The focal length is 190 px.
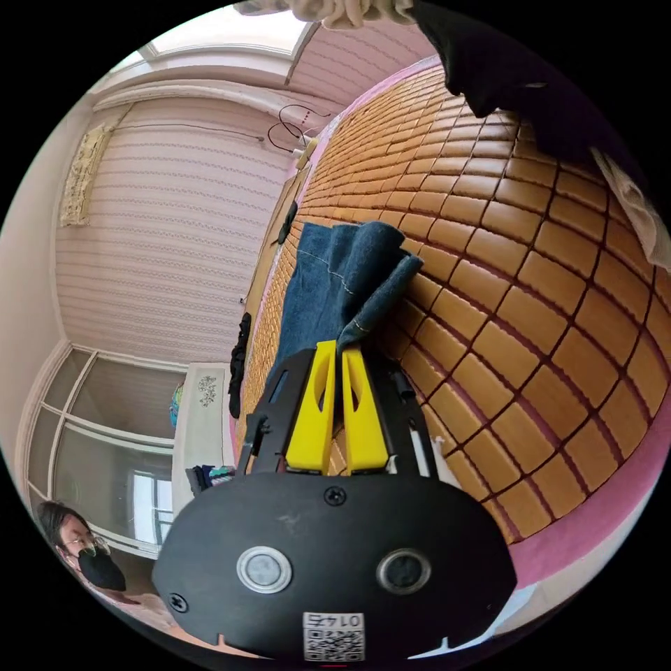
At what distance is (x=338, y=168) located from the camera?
33.7 cm

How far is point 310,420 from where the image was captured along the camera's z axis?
72mm

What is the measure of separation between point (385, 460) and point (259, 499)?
42 millimetres

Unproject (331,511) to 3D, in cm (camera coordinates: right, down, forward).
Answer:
(-0.1, 4.4, 4.0)

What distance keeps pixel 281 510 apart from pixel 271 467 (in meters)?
0.018

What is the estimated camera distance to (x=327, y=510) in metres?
0.040

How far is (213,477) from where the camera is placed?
2.288 feet

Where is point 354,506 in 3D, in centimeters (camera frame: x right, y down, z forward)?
(0.5, 4.4, 4.1)

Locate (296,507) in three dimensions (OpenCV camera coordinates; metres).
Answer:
(-0.011, 0.044, 0.041)

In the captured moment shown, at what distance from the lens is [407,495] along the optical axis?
0.043m

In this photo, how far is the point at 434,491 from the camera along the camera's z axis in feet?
0.141

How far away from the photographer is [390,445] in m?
0.063

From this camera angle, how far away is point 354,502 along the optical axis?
0.139 ft

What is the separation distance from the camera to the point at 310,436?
6.6 centimetres
